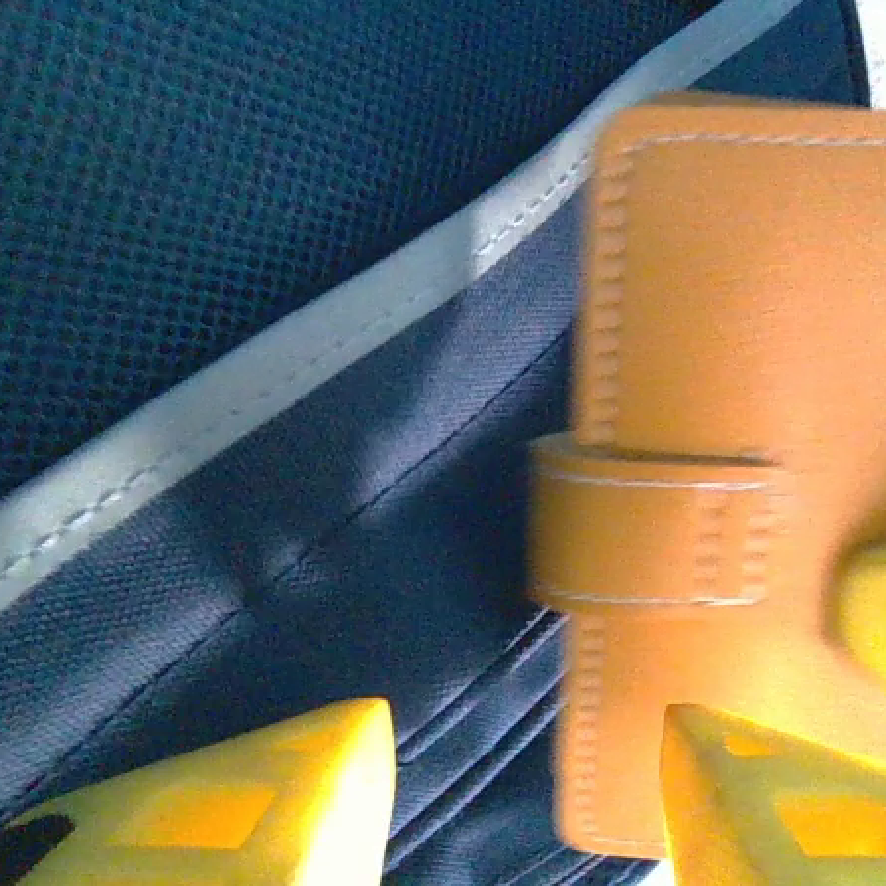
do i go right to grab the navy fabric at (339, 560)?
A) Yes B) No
B
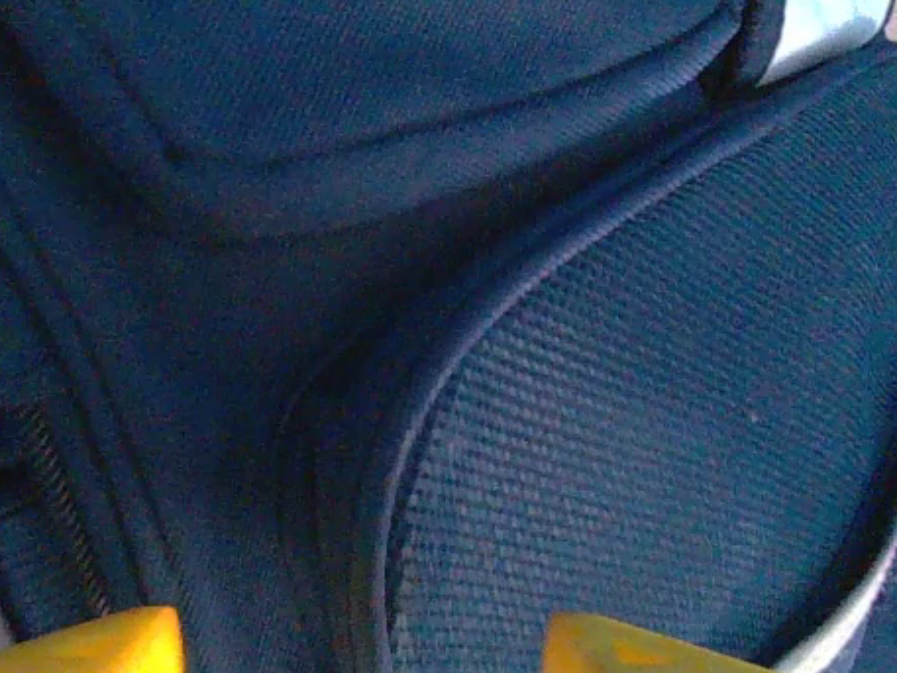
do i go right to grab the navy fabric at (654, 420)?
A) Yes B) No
A
